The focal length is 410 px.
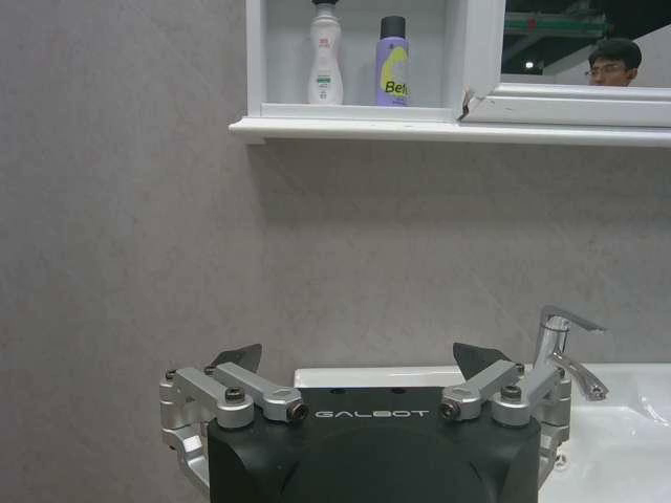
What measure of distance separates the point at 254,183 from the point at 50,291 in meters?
0.355

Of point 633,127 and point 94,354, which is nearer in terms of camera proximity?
point 633,127

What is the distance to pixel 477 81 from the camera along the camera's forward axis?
520mm

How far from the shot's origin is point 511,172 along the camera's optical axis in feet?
2.145

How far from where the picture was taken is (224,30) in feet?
1.932

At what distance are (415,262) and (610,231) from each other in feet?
1.088

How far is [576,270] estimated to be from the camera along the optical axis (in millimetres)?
690

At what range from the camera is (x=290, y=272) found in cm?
65.6

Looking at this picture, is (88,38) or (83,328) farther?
(83,328)

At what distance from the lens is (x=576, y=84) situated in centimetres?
57.4

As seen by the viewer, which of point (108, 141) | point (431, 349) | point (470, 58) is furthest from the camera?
point (431, 349)

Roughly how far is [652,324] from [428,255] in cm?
42.4

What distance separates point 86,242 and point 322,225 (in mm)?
359

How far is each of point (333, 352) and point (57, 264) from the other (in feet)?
1.475

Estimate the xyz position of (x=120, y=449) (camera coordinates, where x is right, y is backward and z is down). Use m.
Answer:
(-0.364, -0.686, 0.319)

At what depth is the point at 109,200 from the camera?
2.022 ft

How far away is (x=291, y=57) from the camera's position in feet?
1.989

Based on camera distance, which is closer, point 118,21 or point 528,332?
point 118,21

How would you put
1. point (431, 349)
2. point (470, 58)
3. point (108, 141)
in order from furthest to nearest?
1. point (431, 349)
2. point (108, 141)
3. point (470, 58)

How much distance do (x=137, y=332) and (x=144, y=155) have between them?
0.904 feet

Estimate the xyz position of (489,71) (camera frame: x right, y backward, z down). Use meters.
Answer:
(0.190, -0.519, -0.235)

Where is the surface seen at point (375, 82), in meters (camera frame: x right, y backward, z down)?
(0.051, -0.558, -0.238)

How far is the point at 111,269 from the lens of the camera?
2.079 ft
